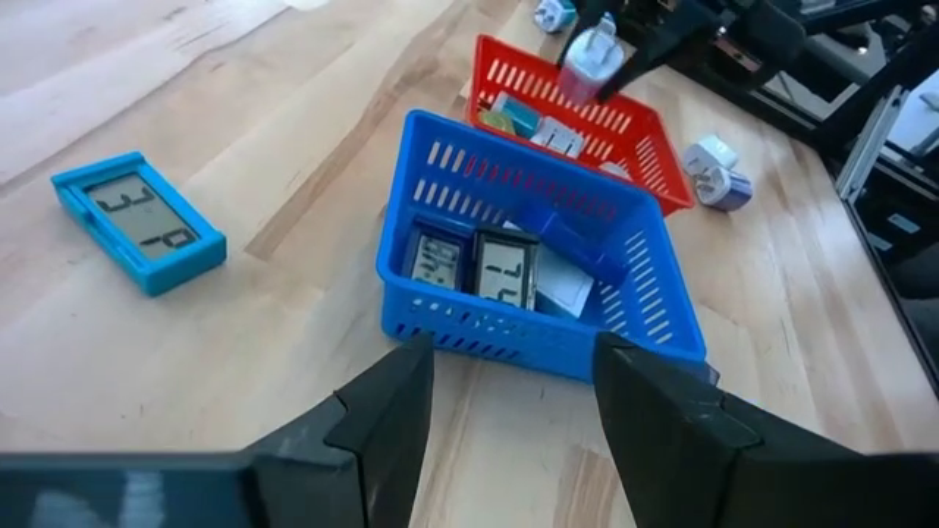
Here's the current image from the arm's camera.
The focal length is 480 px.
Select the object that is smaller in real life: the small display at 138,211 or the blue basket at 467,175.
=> The small display
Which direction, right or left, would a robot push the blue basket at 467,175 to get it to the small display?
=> Left
